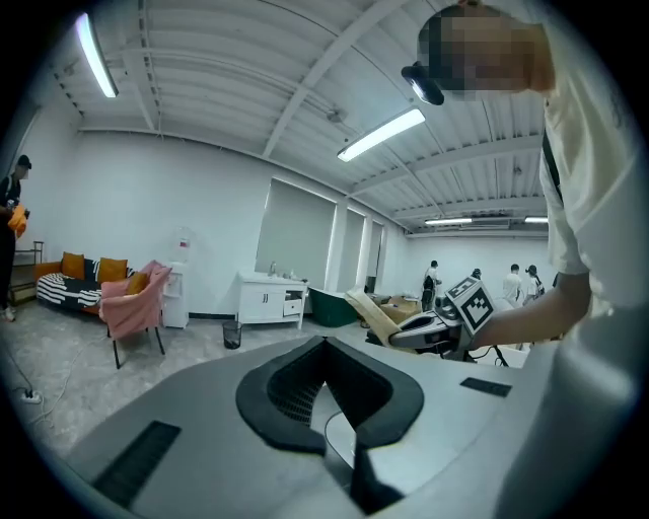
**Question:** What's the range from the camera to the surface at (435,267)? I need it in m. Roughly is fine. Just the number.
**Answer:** 4.0

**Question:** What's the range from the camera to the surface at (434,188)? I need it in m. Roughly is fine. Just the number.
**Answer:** 2.5

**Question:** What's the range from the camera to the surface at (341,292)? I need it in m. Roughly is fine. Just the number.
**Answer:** 3.7

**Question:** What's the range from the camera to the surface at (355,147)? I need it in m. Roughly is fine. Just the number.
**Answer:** 1.6

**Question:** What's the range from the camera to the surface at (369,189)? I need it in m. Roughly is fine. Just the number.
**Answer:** 2.9

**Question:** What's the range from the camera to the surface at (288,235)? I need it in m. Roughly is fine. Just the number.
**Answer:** 2.8

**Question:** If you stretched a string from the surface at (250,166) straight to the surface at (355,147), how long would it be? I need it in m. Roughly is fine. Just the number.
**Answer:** 1.8

